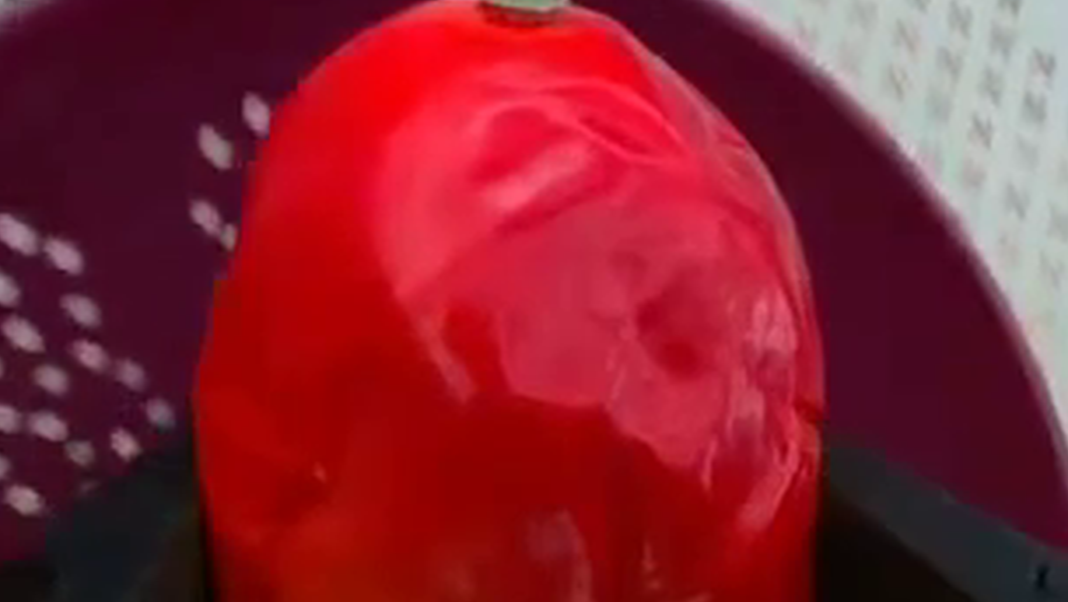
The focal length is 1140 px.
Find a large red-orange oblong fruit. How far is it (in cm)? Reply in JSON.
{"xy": [509, 414], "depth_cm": 7.4}
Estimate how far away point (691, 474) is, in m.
0.075
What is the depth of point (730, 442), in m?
0.077
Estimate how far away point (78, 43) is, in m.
0.117
